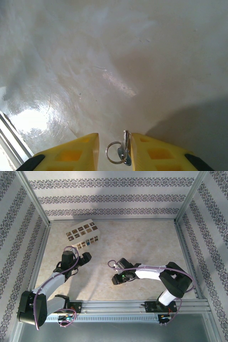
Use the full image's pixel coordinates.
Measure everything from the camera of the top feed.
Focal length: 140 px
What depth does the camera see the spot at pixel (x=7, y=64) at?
17.0 cm or so.
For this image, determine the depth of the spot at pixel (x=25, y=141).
The camera is 18.4 cm from the spot at pixel (x=25, y=141).
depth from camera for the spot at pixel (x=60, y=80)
It's about 12.2 cm away.
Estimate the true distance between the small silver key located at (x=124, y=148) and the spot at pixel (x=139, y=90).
approx 4.4 cm
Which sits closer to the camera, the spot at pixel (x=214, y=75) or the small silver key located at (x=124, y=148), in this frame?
The spot at pixel (x=214, y=75), I think.
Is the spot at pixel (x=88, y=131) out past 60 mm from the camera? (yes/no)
yes
